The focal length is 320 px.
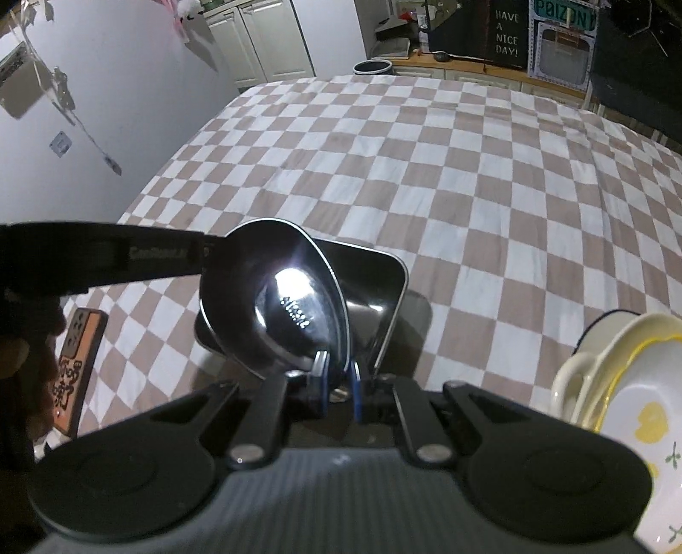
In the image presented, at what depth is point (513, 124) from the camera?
326 millimetres

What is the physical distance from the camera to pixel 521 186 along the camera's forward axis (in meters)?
0.28

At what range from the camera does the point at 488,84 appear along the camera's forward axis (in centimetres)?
144.3

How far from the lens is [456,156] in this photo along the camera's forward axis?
31.4cm

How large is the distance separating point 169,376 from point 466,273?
27.7 cm

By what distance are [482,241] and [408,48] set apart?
2036 mm

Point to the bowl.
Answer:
(273, 298)

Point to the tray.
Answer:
(383, 289)

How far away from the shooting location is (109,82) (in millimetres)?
580

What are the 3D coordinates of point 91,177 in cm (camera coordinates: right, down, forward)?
(-72.7, -32.6, 66.4)

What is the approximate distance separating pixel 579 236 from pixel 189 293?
0.39m

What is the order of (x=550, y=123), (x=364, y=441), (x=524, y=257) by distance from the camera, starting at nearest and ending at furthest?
(x=364, y=441) < (x=524, y=257) < (x=550, y=123)

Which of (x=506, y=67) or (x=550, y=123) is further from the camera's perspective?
(x=506, y=67)

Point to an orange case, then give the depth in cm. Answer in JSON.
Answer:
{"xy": [79, 353], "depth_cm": 28.4}

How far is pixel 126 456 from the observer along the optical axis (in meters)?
0.05

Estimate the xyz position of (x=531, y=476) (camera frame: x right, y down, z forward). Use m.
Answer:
(0.035, 0.034, 0.043)

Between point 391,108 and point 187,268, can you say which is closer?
point 187,268

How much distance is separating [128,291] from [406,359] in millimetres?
326

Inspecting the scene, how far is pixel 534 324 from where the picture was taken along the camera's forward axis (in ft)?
0.69

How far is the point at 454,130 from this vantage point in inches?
13.30
